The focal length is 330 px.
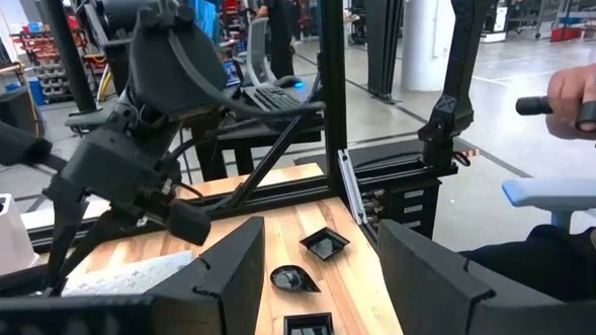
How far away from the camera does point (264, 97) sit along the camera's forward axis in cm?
111.4

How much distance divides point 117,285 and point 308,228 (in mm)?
365

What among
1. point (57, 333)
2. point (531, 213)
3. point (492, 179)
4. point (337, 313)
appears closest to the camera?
point (57, 333)

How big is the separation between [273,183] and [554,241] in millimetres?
587

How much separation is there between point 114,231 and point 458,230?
6.446 ft

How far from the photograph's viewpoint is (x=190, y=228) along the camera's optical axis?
0.285m

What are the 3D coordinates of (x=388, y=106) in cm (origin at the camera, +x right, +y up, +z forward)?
(107.0, 71.9, 391.9)

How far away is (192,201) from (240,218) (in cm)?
12.2

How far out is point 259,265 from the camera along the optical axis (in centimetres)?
9.2

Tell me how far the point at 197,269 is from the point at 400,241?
0.052 metres

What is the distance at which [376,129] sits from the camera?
10.868 ft

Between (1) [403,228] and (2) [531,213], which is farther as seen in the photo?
(2) [531,213]

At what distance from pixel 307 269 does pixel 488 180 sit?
227.2 cm

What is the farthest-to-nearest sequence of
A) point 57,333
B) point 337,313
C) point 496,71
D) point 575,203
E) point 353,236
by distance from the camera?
1. point 496,71
2. point 575,203
3. point 353,236
4. point 337,313
5. point 57,333

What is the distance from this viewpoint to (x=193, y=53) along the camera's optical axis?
0.760 feet

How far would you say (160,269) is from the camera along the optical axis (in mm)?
320

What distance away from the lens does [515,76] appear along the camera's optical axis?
480.6cm

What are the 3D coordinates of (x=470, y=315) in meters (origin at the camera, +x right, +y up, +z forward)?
(0.032, -0.027, 0.060)

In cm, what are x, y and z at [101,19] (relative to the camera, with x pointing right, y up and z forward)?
(-16.6, 12.5, 27.5)

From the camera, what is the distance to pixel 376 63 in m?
3.824

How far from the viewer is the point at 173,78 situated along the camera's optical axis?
22.4 centimetres

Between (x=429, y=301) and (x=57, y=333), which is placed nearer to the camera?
(x=57, y=333)

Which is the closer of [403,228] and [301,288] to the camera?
[403,228]
